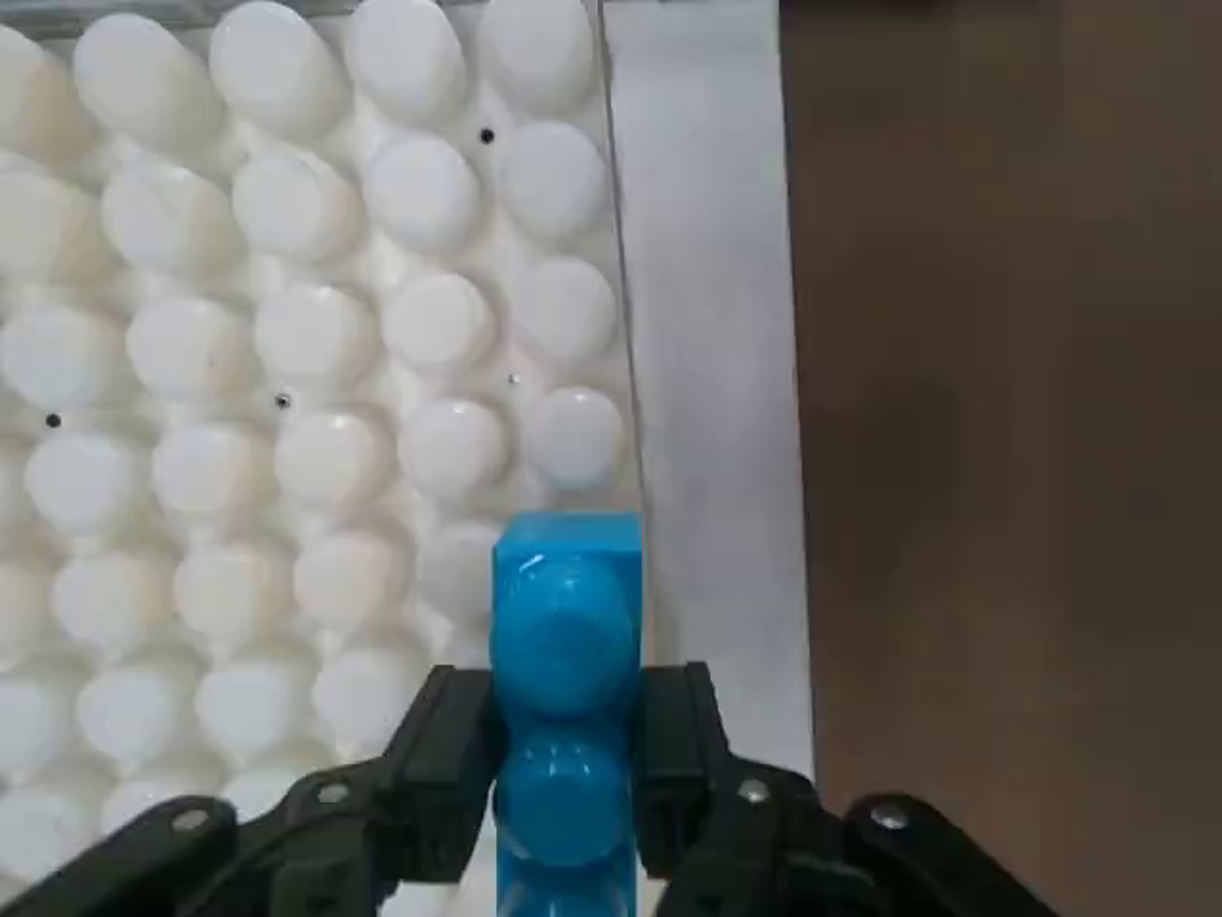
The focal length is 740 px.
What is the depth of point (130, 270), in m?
0.186
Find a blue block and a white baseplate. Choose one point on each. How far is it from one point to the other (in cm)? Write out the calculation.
Blue block: at (566, 568), depth: about 12.5 cm
White baseplate: at (312, 285), depth: about 17.9 cm
Gap across the image: about 9.0 cm
Depth gap = 17.9 - 12.5 = 5.4 cm
Distance = sqrt(gap across the image^2 + depth gap^2) = sqrt(9.0^2 + 5.4^2) = 10.5 cm
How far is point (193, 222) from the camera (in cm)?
17.6
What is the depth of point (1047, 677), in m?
0.231
